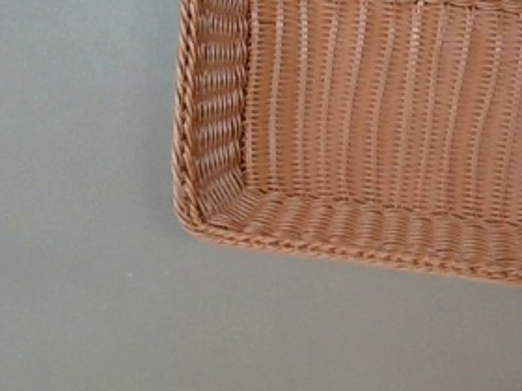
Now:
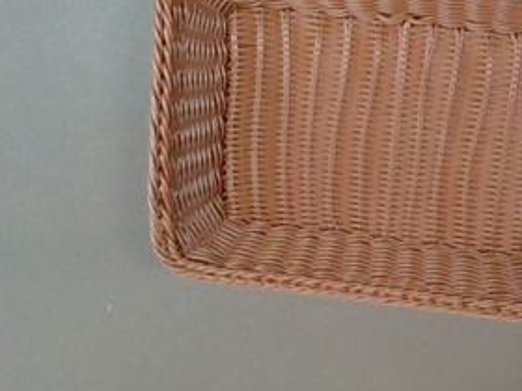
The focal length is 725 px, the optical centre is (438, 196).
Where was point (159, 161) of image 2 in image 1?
[183, 129]
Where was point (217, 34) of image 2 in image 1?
[239, 11]
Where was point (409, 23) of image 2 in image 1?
[422, 1]
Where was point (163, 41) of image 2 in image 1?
[189, 15]
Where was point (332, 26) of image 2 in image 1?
[349, 4]
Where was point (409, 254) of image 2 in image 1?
[419, 223]
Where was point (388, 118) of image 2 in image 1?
[401, 92]
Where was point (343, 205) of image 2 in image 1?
[357, 176]
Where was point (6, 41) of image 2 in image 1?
[36, 16]
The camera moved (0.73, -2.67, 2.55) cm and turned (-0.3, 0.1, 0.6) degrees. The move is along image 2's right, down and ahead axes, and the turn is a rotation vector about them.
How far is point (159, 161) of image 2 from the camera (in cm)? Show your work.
In image 1: (183, 129)
Lens distortion: small
With the camera's turn undone = (183, 129) rotated by (0.3, -0.1, -0.6) degrees = (181, 128)
Shift in y = 128 - 161 = -33 px
Pixels from centre = 128 - 196 = -68 px
Depth = (focal length * move down - pixels from centre * move ahead) / shift = (725 * (-2.67) - (-68) * 2.55) / (-33) = (-1935.75 - (-173.4)) / (-33) = -1762.35 / (-33) = 53.4 cm
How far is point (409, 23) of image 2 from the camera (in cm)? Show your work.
In image 1: (422, 1)
Lens distortion: small
With the camera's turn undone = (422, 1) rotated by (0.3, -0.1, -0.6) degrees = (419, -3)
Shift in y = -3 - 23 = -26 px
Pixels from centre = -3 - 196 = -199 px
Depth = (focal length * move down - pixels from centre * move ahead) / shift = (725 * (-2.67) - (-199) * 2.55) / (-26) = (-1935.75 - (-507.45)) / (-26) = -1428.3 / (-26) = 54.9 cm
